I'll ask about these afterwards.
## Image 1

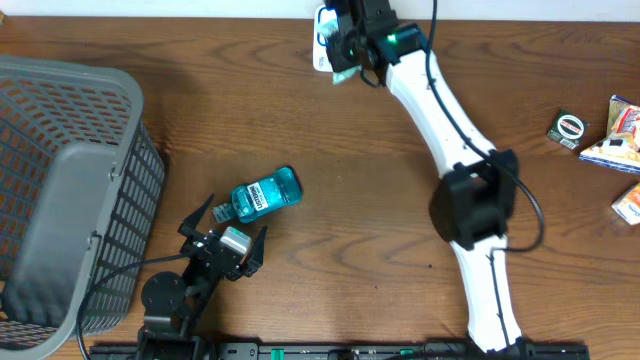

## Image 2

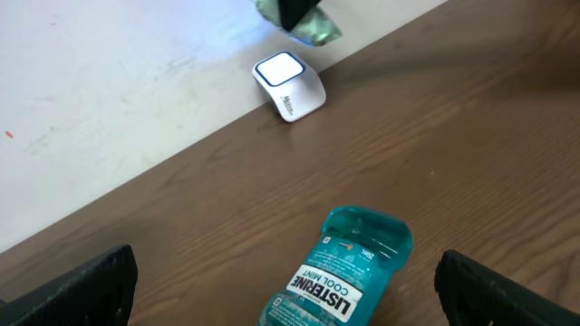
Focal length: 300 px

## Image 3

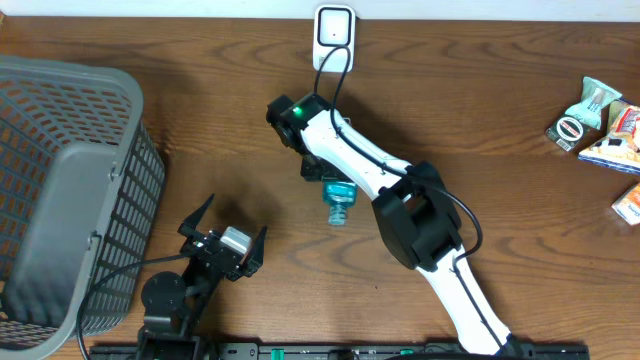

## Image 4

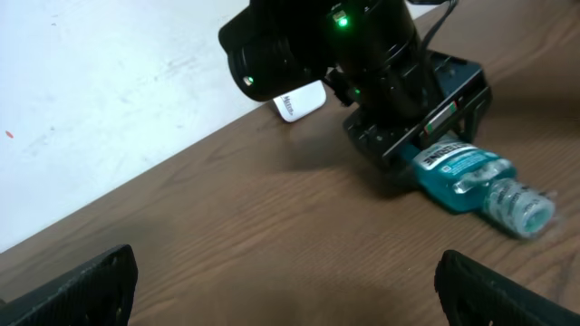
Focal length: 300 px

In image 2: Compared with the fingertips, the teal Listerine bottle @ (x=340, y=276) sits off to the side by 3.6 centimeters right.
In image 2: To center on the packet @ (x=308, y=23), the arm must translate right.
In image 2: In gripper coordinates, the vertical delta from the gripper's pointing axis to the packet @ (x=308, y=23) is 6.9 centimeters up.
